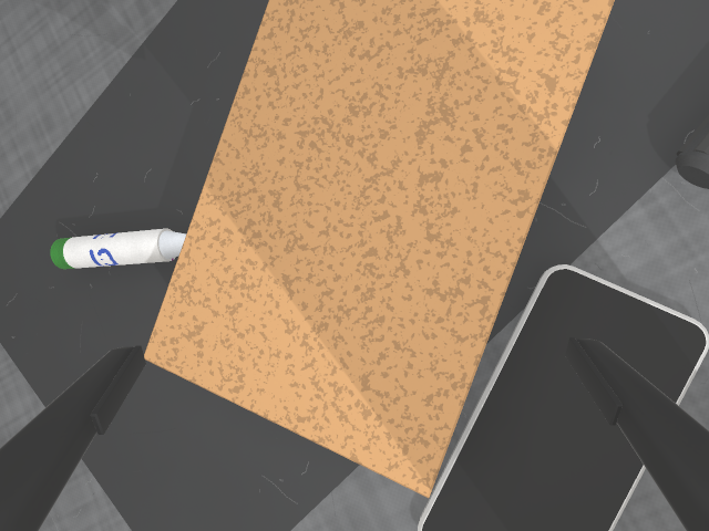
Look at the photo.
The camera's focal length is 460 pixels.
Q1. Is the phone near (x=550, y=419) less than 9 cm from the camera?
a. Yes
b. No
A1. b

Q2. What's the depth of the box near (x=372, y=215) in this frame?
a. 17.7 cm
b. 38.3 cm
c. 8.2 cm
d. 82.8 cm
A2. a

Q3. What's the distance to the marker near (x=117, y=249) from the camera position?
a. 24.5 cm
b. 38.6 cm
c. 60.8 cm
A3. a

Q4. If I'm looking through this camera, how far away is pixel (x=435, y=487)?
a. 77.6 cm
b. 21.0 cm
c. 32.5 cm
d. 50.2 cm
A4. b

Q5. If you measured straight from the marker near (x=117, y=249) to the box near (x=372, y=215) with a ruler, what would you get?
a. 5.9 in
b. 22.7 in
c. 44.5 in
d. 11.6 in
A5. a

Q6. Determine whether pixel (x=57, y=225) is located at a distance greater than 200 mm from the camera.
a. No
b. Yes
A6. b

